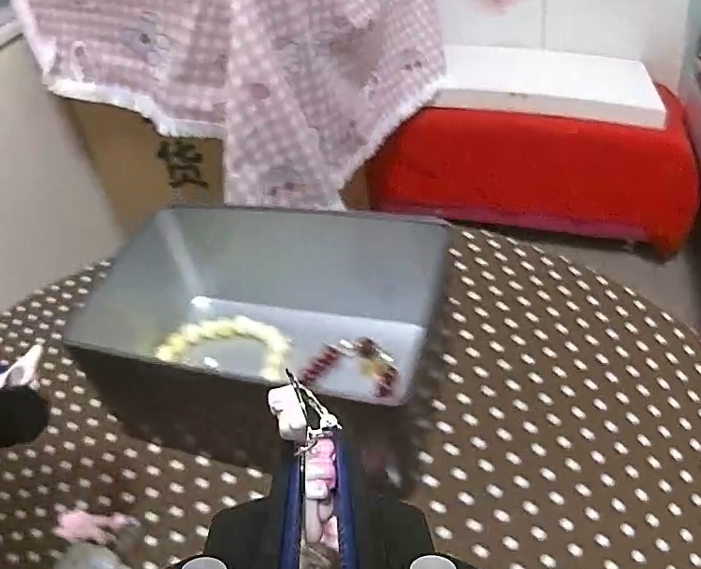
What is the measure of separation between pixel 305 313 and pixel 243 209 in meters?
0.068

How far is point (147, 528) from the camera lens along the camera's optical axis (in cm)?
22.2

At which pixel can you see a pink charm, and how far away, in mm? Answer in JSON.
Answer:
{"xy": [318, 479], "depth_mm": 118}

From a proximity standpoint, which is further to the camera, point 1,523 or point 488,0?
point 488,0

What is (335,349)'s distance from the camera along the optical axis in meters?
0.278

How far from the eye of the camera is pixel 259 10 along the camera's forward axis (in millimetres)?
754

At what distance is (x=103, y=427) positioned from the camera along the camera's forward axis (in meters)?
0.265

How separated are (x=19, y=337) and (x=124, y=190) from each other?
0.861 meters

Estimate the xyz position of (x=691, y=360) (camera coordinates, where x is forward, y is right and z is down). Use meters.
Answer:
(0.252, 0.171, 0.035)

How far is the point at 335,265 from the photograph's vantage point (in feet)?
0.899

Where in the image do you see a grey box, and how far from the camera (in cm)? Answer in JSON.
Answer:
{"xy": [399, 265], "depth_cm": 26.2}

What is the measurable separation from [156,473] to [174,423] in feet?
0.111

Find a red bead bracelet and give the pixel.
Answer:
(357, 361)

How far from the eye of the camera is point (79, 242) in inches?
42.84

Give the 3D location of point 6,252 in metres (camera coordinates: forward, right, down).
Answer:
(0.902, -0.612, -0.067)

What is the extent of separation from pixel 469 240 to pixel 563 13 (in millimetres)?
1273

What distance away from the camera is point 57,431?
267 millimetres

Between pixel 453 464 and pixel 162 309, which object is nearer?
pixel 453 464

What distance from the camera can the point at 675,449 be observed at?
0.721 ft

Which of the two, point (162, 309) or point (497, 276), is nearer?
point (162, 309)

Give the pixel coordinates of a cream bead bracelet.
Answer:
[224, 329]
